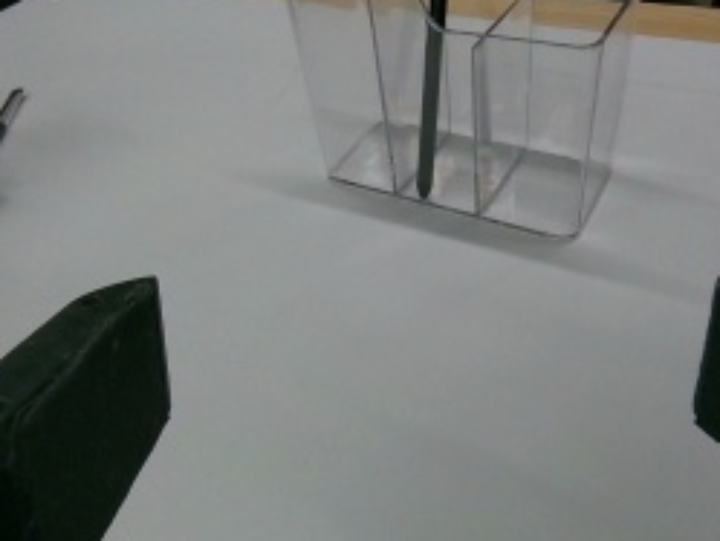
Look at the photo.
Input: Straight-line distance, the point at 686,290 to the organizer seen at 545,105?
Output: 3.4 in
Input: Please tell me the depth of the point at 224,325 as seen from the camera.
Output: 10.0 in
Input: From the camera, how far is the organizer seen at 545,105?
Output: 8.7 in
Input: The point at 250,235: more than 5 in from the lens or not?
Output: yes
Input: How far back from the lens is the point at 686,290?
Output: 9.1 in
Input: Using depth, how far is the point at 652,470 from the point at 250,235?
Output: 7.5 in
